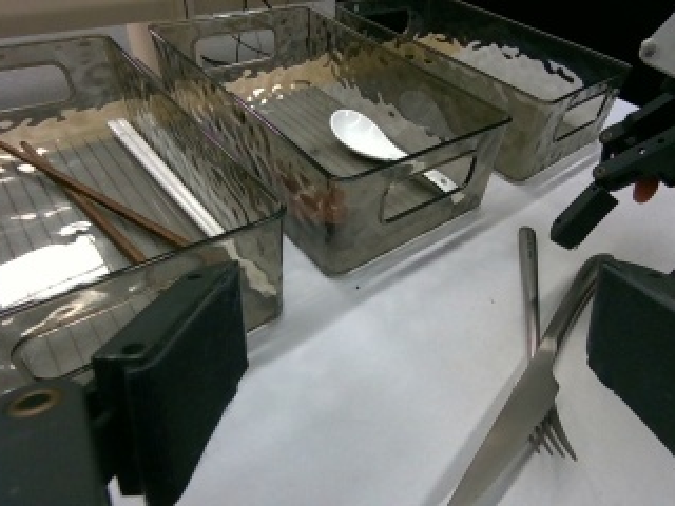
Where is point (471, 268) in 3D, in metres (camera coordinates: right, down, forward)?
(0.092, 0.011, 0.305)

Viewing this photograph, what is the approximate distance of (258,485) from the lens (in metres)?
0.20

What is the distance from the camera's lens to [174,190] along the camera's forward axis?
333 mm

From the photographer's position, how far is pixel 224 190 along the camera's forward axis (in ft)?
0.91

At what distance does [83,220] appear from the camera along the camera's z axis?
0.32 metres

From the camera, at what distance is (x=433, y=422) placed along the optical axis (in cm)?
22.5

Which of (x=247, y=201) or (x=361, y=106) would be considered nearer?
(x=247, y=201)

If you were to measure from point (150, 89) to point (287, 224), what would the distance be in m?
0.13

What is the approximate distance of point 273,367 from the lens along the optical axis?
244 mm

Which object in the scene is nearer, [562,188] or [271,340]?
[271,340]

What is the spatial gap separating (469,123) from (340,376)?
21.1 centimetres

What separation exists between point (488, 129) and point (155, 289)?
0.719ft

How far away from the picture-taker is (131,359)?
0.07 m

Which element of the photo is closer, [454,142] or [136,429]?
[136,429]

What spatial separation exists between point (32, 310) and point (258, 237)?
8.8 cm

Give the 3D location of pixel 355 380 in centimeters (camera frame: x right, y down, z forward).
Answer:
(1.0, 6.7, 24.0)

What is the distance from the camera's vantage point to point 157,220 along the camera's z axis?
0.32 meters
